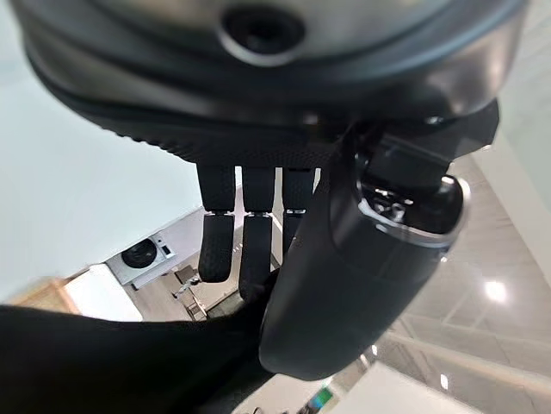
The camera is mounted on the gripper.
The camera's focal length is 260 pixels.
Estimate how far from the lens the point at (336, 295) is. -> 79 mm
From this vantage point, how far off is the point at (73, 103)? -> 69 mm
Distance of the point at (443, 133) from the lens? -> 68 mm
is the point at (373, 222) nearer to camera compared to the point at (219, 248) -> yes
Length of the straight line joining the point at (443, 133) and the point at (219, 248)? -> 134 mm
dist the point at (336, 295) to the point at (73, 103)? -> 89 mm
